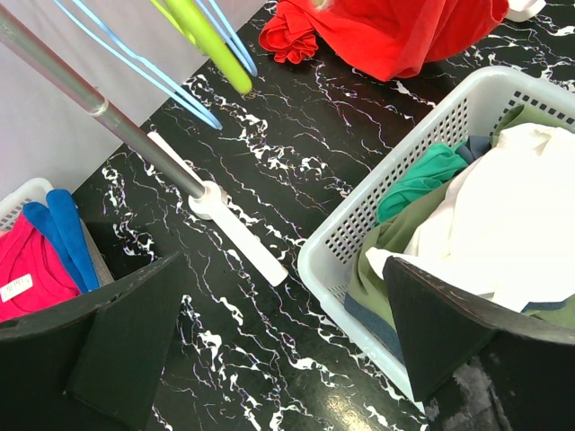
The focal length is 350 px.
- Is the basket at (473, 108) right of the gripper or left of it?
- Right
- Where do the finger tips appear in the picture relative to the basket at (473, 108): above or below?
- Below
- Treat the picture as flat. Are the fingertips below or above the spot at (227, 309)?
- Above
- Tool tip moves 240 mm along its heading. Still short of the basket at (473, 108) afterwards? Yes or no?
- Yes
